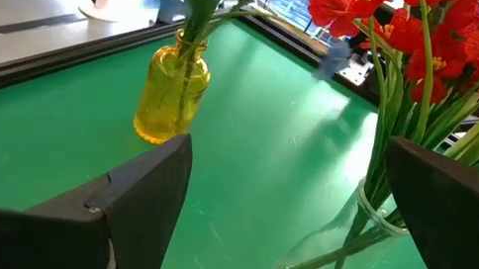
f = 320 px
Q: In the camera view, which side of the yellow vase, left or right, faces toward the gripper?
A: Right.
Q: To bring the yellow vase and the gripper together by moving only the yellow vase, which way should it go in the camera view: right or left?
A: Right.
